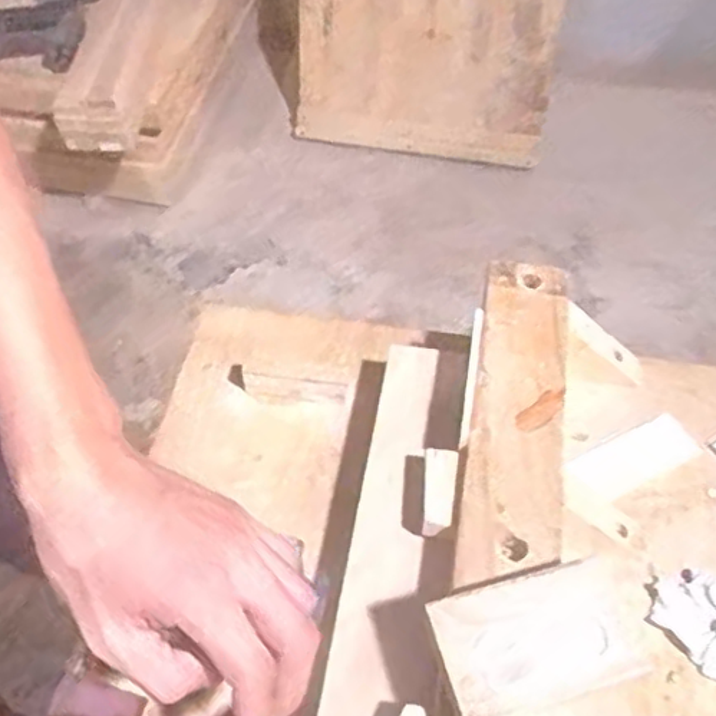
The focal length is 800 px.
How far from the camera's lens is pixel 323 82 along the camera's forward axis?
196.2 centimetres

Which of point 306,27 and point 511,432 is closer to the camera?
point 511,432

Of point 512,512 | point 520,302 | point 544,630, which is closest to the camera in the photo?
point 544,630

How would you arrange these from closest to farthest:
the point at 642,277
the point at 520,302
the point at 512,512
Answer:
1. the point at 512,512
2. the point at 520,302
3. the point at 642,277

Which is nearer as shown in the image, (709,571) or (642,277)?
(709,571)

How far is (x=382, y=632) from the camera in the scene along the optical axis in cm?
45.1

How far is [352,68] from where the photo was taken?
190.8 centimetres

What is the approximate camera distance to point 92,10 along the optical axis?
174.3 centimetres

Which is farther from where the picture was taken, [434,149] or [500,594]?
[434,149]

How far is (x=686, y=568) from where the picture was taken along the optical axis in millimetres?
491

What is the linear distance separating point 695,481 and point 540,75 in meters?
1.348

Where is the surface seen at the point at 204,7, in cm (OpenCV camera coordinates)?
(-38.0, -86.7, 198.9)

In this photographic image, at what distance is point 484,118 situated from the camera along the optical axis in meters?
1.765

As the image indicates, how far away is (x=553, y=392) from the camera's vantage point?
495 millimetres

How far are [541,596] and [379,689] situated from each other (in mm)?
106

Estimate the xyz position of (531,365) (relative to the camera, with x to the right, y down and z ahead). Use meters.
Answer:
(0.110, 0.005, 0.507)

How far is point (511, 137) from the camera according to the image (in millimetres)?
1765

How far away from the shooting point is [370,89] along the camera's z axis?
1886 mm

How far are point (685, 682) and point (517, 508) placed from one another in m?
0.143

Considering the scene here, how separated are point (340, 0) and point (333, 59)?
0.430ft

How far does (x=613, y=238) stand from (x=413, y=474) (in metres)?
1.432

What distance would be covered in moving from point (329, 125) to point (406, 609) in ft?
5.589

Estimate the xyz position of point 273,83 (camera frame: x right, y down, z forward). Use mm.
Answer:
(-229, -743, 2177)
